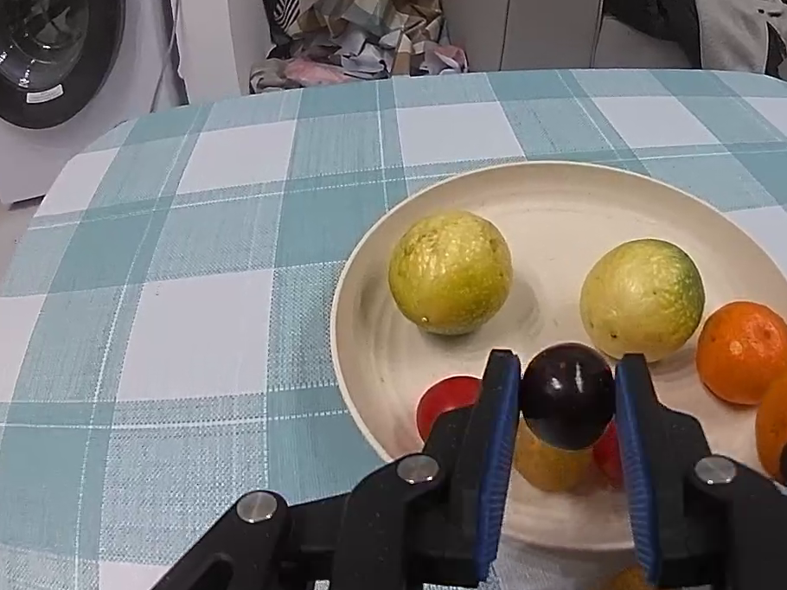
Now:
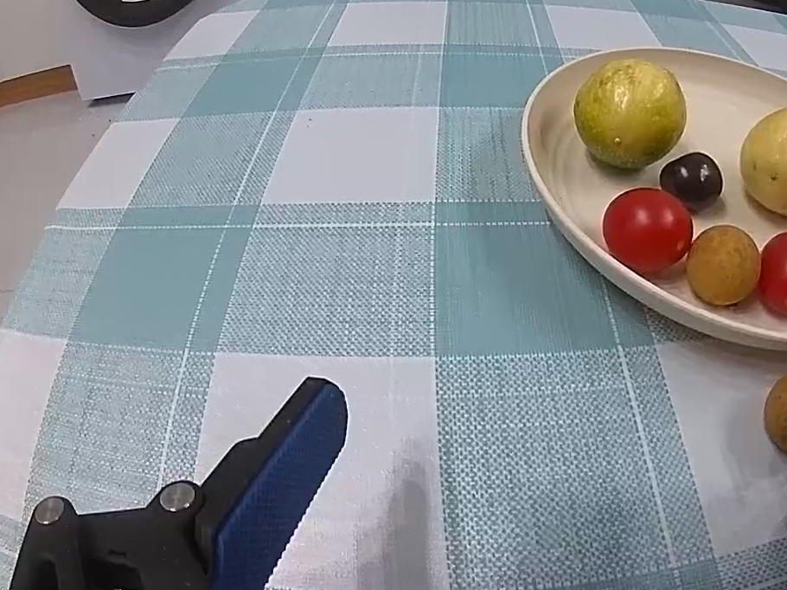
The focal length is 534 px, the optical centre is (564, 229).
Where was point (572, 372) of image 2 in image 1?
hidden
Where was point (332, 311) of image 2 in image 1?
[184, 520]
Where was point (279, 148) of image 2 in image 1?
[129, 331]
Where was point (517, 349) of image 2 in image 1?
hidden
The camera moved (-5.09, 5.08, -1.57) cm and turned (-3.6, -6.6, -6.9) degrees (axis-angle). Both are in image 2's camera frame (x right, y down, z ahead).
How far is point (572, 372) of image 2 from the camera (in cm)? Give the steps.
Same point in image 1: hidden, so can't triangulate
Depth ≈ 16.8 cm
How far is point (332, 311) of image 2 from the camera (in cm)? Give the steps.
Same point in image 1: (184, 520)
Lens distortion: too large to triangulate
Depth ≈ 16.9 cm
